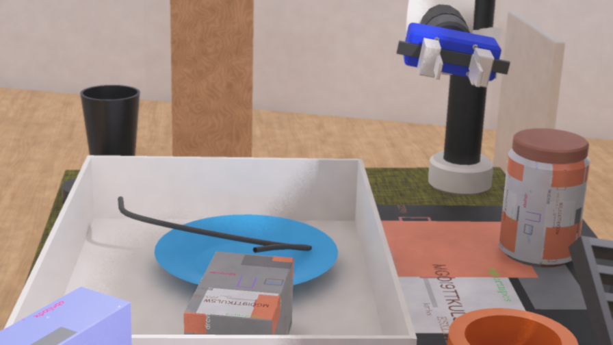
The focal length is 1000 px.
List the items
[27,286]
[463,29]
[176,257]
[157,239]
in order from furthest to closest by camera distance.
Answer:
[157,239] > [176,257] > [463,29] > [27,286]

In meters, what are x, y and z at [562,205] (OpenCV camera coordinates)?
(0.256, 0.033, 1.005)

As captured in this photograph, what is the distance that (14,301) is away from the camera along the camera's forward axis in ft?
9.159

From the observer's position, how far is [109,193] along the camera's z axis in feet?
3.618

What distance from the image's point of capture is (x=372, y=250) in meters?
0.965

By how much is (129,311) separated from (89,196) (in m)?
0.538

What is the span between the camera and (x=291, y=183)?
110.9 centimetres

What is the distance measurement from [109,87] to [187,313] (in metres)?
0.530

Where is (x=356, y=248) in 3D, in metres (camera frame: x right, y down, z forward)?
(0.053, 0.080, 1.058)

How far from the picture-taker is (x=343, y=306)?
932mm

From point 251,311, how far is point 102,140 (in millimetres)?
484

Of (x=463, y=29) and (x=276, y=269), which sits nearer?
(x=276, y=269)

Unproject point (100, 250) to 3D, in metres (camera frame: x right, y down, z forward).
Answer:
(-0.212, 0.080, 1.033)

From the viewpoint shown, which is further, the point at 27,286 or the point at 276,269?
the point at 276,269

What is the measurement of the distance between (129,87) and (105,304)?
0.704 meters

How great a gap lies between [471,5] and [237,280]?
376 millimetres

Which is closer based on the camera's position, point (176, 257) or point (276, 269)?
point (276, 269)

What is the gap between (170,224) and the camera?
0.972 meters

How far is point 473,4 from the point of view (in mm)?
995

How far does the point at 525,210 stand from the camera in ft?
3.332

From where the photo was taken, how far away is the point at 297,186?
1111 millimetres

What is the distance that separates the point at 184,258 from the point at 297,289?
12.2cm

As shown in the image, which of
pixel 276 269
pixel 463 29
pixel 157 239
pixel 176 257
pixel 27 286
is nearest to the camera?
pixel 27 286
